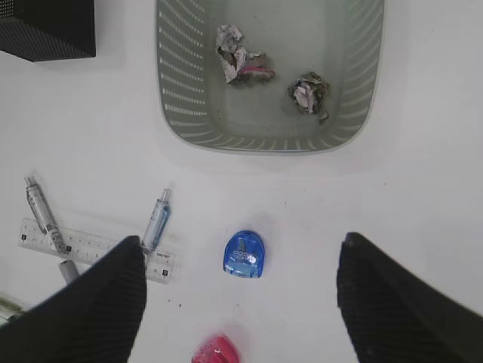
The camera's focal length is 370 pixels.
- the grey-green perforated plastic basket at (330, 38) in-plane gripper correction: Right by 8.7 cm and up by 4.0 cm
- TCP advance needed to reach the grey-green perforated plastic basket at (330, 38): 24.8 cm
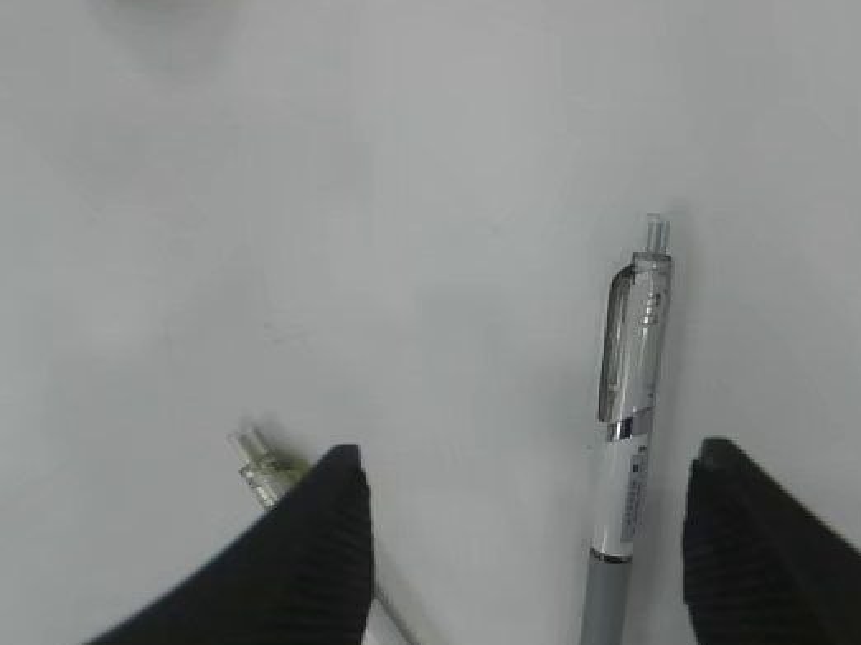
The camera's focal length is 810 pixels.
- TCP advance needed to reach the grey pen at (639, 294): 9.8 cm
